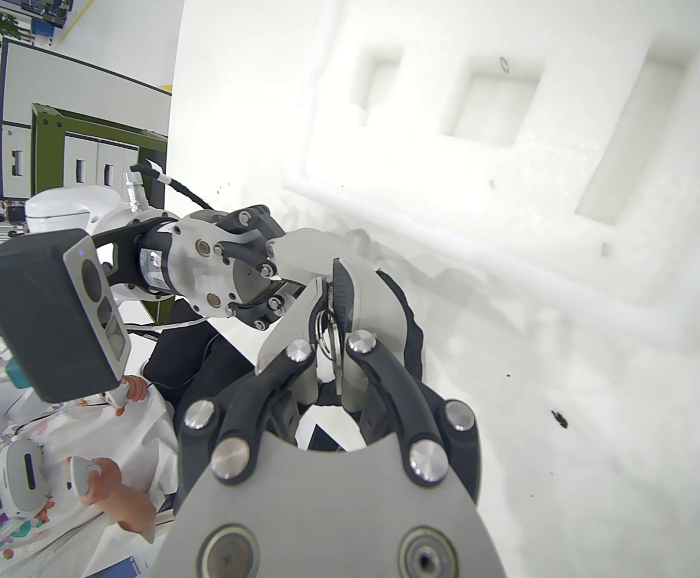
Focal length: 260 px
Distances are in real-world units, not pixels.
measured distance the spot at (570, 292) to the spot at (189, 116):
55.6 centimeters
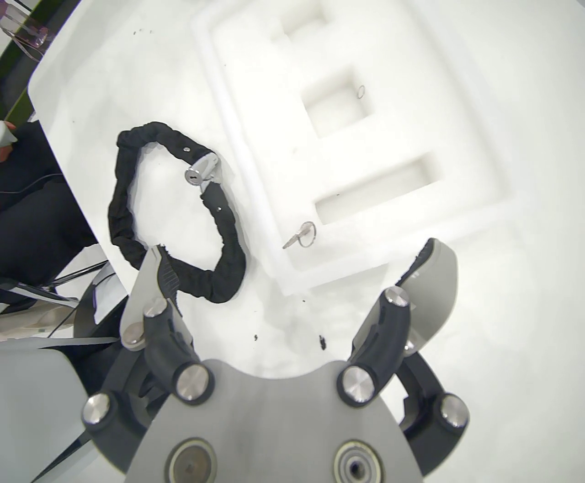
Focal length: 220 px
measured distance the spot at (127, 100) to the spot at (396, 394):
48.1 centimeters
